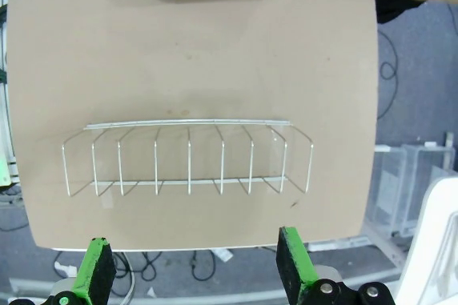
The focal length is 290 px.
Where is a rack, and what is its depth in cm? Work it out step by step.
Position in the image: (179, 152)
Endpoints: (187, 119), (188, 193)
Apparent size = √((188 − 187)² + (193 − 119)²) = 74 px
True size ≈ 11.1 cm
Distance from the camera = focal length × true size / apparent size = 290 × 11.1 / 74 = 43.5 cm
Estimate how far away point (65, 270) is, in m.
1.48
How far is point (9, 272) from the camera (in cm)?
148.4
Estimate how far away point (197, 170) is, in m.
0.43
